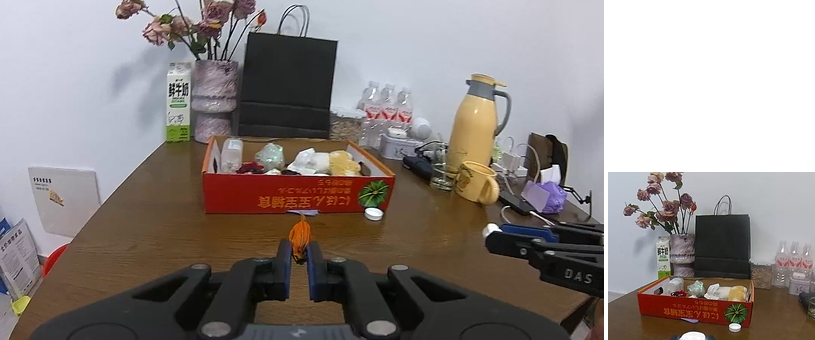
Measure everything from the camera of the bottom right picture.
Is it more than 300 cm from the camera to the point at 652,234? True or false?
false

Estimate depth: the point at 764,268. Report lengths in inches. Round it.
30

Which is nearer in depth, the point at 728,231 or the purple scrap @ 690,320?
purple scrap @ 690,320

